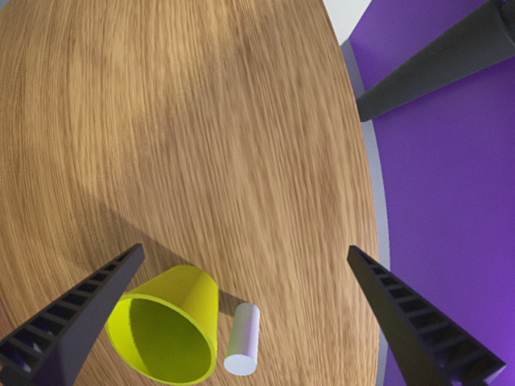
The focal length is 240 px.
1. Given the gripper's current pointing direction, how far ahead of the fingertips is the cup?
39 millimeters
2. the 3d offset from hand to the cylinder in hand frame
4 millimeters to the left, 85 millimeters down and 15 millimeters forward
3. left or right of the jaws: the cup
Left
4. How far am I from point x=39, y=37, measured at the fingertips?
392 millimeters
